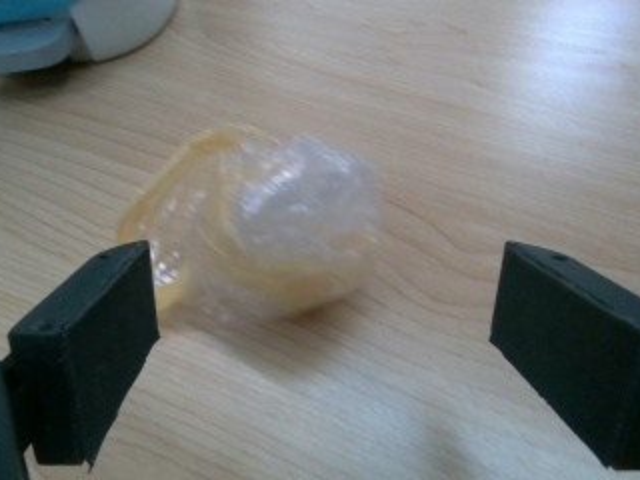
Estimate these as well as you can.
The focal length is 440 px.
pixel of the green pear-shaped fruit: Not in frame.
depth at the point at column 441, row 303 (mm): 154
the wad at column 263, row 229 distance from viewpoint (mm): 121
